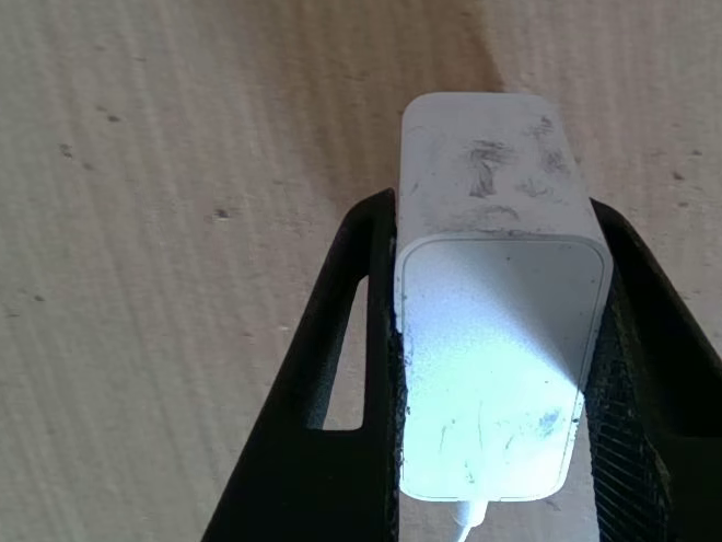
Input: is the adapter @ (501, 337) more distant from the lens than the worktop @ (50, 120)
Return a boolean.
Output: False
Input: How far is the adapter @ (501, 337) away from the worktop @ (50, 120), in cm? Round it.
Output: Just about 10 cm.
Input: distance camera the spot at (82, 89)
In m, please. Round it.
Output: The depth is 0.14 m.
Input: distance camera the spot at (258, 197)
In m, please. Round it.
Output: I'd say 0.14 m.
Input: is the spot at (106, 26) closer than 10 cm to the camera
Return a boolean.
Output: False
